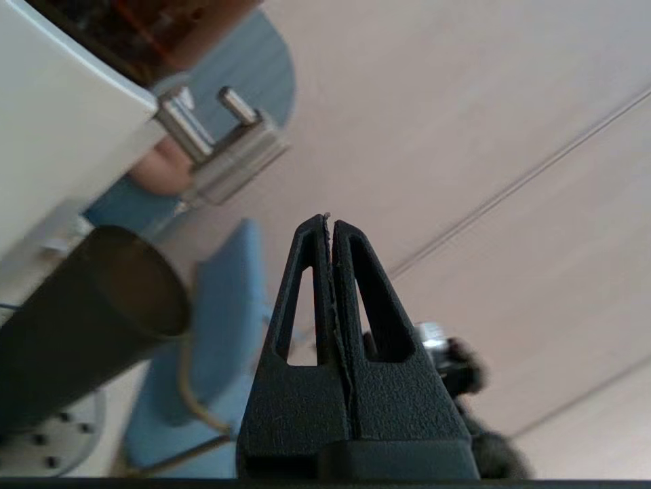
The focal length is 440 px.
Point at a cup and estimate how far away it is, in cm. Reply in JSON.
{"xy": [74, 327], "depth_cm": 23.2}
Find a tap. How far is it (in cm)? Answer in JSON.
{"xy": [229, 153], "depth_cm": 22.2}
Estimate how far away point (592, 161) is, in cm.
97.8
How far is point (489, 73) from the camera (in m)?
0.923
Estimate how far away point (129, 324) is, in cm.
23.0
